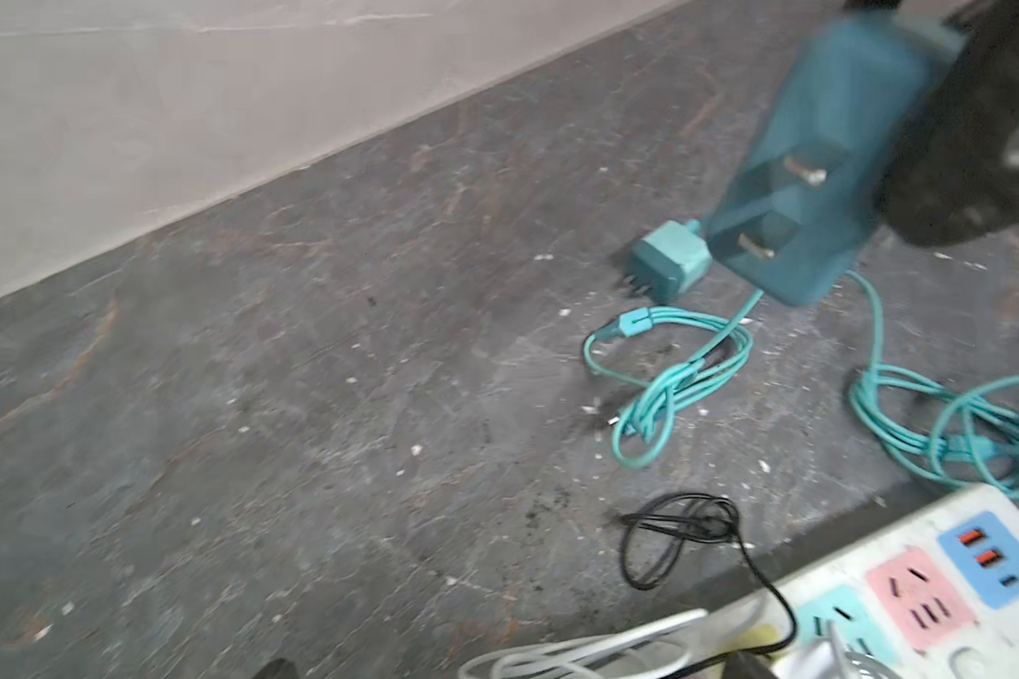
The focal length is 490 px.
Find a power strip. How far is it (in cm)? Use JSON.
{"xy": [992, 640], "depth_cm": 21.5}
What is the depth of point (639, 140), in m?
0.439
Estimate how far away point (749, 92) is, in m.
0.465
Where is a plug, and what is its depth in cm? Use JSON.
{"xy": [672, 261], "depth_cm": 33.3}
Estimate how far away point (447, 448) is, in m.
0.304
